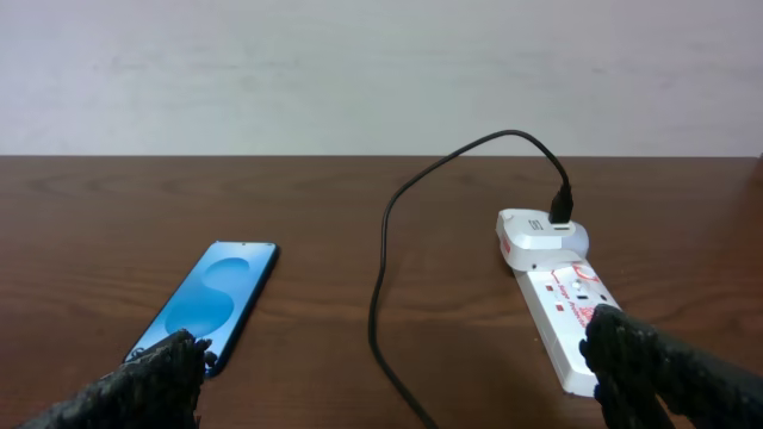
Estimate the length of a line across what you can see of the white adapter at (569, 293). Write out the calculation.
Real size ≈ 6.6 cm
Opposite edges: (530, 311), (600, 279)
Size in pixels = sqrt((600 - 530)^2 + (311 - 279)^2) = 77 px
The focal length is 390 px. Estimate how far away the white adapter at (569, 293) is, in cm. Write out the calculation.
Distance = focal length * real size / size in pixels = 390 * 6.6 / 77 = 33.4 cm
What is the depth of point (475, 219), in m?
0.448
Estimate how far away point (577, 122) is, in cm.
57.1
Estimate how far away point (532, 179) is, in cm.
53.6
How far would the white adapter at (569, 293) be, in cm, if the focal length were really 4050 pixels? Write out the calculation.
Distance = focal length * real size / size in pixels = 4050 * 6.6 / 77 = 347.1 cm
